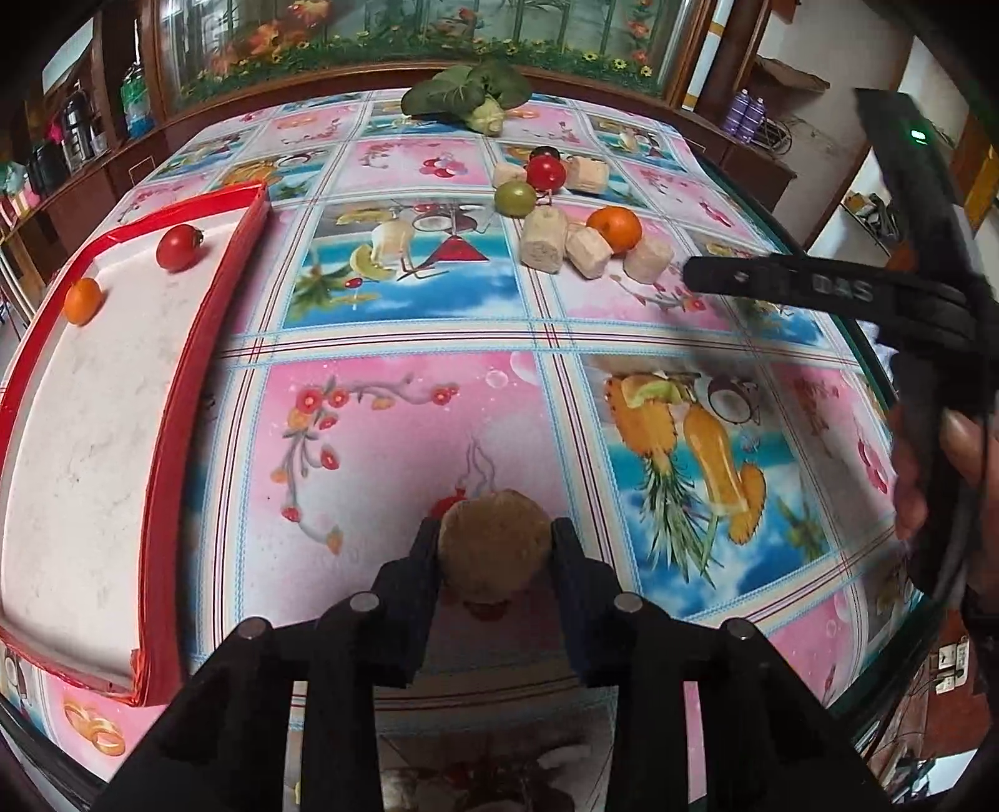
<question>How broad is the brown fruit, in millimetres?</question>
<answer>31</answer>
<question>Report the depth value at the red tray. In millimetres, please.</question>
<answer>116</answer>
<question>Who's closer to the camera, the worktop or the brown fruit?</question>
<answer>brown fruit</answer>
